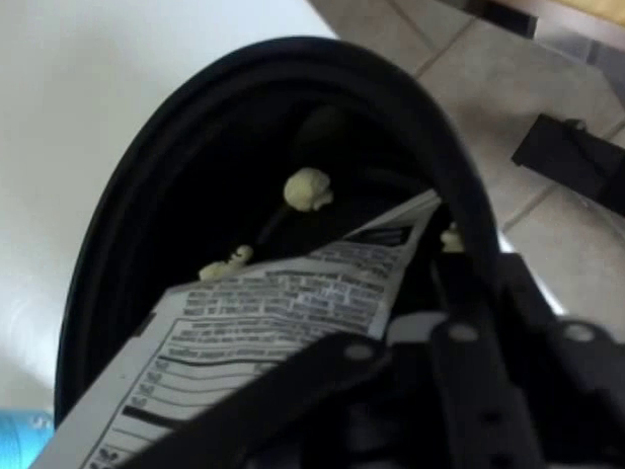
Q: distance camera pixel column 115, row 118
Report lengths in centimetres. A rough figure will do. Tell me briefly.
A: About 44 cm from the camera.
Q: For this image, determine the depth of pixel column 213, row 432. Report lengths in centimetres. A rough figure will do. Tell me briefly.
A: Roughly 10 cm.
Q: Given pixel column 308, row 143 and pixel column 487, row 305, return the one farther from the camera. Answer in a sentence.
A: Pixel column 308, row 143 is more distant.
